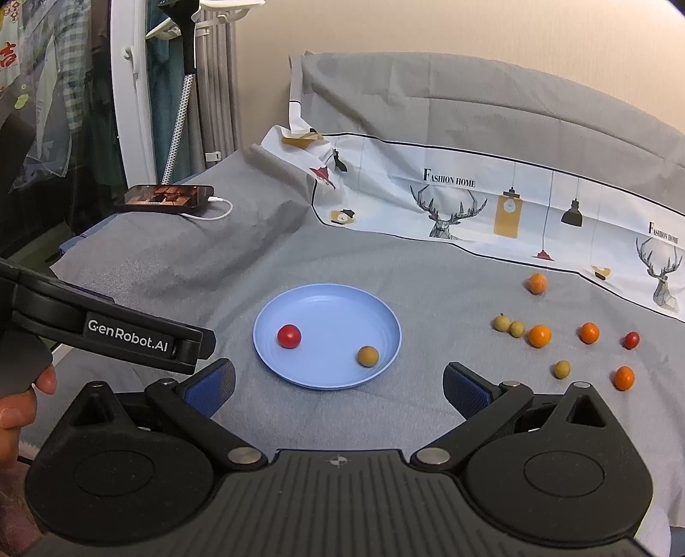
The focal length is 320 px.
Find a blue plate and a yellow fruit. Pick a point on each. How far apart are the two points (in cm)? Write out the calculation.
Blue plate: at (338, 320), depth ≈ 46.7 cm
Yellow fruit: at (500, 324), depth ≈ 45.8 cm
Difference across the image ≈ 25.4 cm
Depth difference = 46.7 - 45.8 = 0.9 cm
Distance = √(difference across the image² + depth difference²) = √(25.4² + 0.9²) = 25.4 cm
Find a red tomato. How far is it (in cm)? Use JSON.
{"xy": [289, 337], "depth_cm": 41.4}
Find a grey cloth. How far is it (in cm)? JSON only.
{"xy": [212, 275], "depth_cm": 46.1}
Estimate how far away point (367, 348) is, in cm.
40.1
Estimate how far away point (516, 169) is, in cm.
62.6
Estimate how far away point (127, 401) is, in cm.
7.7
